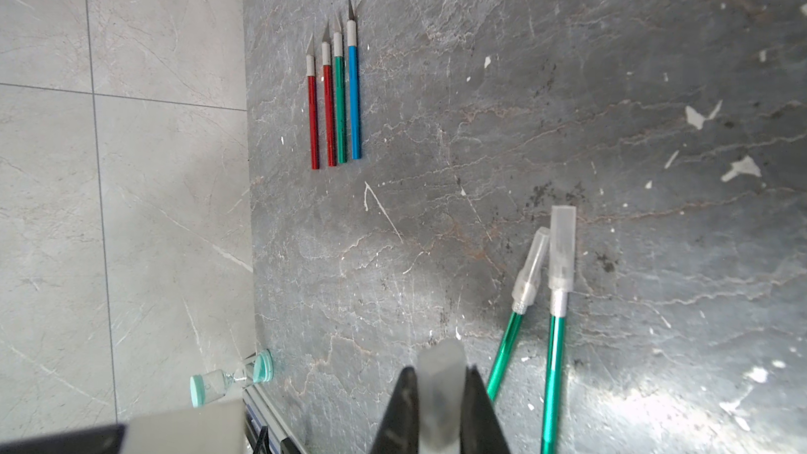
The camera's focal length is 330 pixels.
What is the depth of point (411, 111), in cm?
25.5
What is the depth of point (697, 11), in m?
0.132
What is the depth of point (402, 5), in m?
0.256
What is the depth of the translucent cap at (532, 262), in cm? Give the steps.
Real size: about 4.9 cm
Edge pixels: (518, 313), (543, 227)
Size in the image = sqrt((543 - 518)^2 + (313 - 227)^2) = 90 px
Depth = focal length * real size / size in the image = 330 * 4.9 / 90 = 18.0 cm
